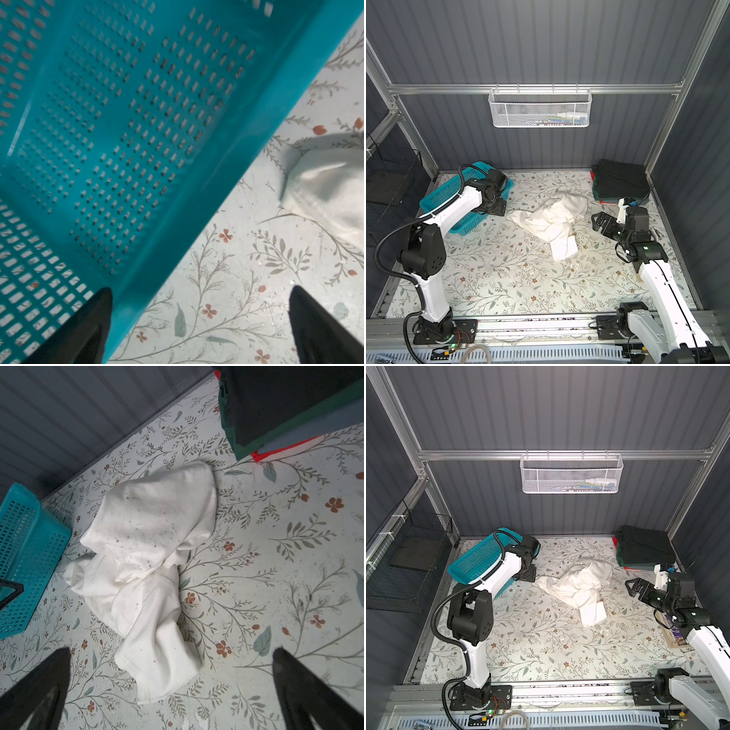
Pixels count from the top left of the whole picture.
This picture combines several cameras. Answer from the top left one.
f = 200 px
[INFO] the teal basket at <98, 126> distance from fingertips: 7.5 inches
